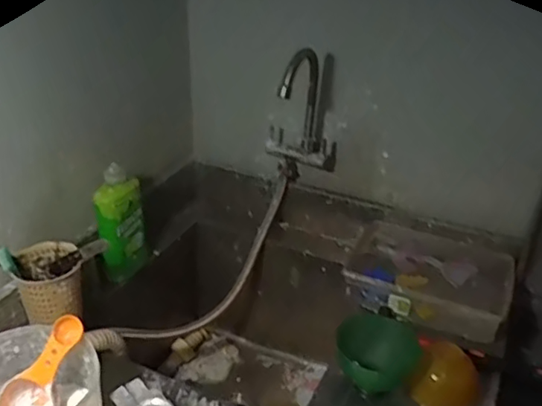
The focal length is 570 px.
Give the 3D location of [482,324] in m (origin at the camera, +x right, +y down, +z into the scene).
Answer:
(0.331, 0.191, 0.896)

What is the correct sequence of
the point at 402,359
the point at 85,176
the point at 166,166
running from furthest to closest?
the point at 166,166 > the point at 85,176 > the point at 402,359

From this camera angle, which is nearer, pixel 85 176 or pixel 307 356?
pixel 85 176

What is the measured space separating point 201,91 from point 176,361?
1.870 feet

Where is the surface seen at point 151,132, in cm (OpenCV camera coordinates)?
(-23.0, -13.6, 110.3)

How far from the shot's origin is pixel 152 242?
1.156 m

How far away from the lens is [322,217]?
1.139 meters

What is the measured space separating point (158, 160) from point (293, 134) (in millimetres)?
271

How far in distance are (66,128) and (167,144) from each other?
0.701ft

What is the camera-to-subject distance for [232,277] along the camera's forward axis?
1196 millimetres

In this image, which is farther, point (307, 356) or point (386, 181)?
point (307, 356)

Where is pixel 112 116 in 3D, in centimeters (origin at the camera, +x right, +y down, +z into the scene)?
(-29.3, -16.1, 106.0)

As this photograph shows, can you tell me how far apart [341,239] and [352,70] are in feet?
1.086

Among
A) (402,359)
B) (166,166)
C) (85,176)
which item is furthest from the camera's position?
(166,166)

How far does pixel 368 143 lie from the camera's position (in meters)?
1.078

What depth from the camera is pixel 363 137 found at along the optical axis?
1063 mm

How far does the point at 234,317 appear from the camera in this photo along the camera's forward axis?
1.277 m

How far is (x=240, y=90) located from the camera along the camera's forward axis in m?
1.146

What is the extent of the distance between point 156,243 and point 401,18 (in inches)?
24.76

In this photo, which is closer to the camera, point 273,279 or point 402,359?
point 402,359

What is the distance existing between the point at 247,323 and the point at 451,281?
18.80 inches

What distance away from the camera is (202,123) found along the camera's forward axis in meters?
1.223

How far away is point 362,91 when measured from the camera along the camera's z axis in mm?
1046
